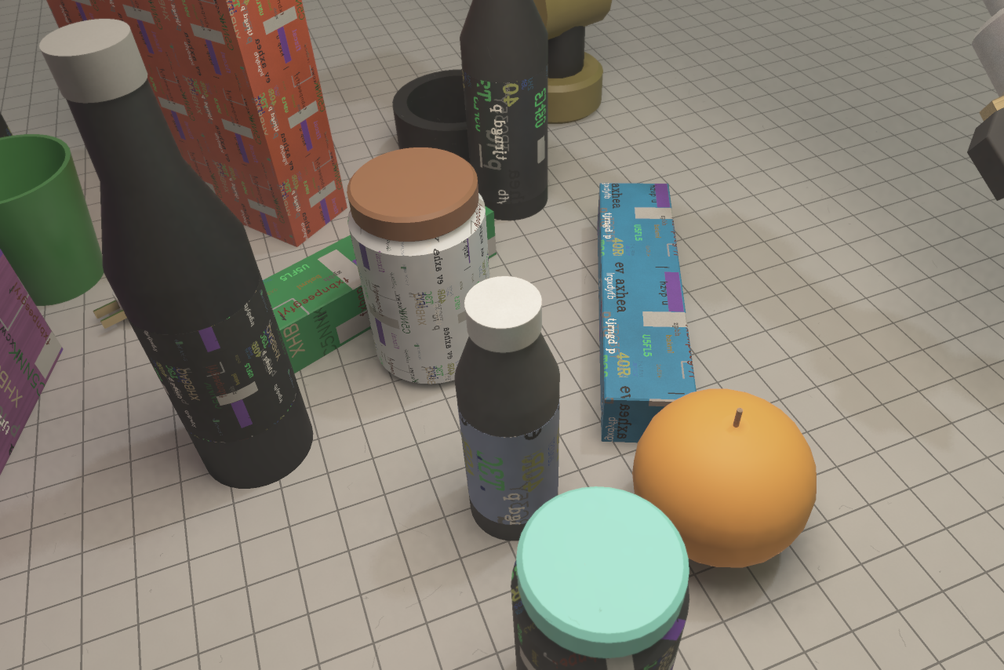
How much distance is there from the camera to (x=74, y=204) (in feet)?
1.63

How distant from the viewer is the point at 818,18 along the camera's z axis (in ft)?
2.60

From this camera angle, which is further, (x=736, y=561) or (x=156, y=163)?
(x=736, y=561)

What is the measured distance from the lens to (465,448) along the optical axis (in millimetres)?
350

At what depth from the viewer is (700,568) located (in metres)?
0.37

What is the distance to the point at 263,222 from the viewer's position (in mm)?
560

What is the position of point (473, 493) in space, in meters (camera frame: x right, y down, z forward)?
(-0.014, 0.076, 0.371)

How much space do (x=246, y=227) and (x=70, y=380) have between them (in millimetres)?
166

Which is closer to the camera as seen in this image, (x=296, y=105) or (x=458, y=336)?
(x=458, y=336)

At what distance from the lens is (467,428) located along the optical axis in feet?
1.10

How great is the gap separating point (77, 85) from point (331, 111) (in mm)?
446

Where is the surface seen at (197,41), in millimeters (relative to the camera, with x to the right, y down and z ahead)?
(-185, -178, 471)

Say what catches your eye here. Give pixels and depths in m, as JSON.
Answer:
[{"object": "box", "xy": [639, 310], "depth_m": 0.443}]

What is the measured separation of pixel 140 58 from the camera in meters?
0.28

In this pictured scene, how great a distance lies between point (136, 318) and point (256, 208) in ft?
0.79

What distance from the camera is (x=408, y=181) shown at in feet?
1.29

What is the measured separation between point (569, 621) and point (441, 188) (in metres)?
0.23
